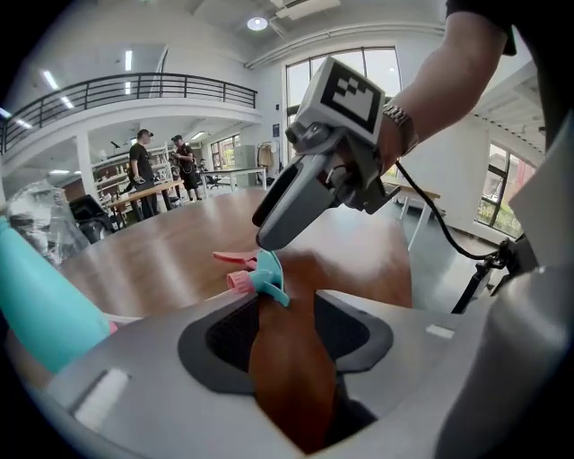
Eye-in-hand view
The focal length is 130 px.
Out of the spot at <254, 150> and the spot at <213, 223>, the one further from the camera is the spot at <254, 150>.
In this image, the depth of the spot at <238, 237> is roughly 233 millimetres.
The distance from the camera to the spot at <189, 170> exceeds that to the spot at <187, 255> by 2355 millimetres.
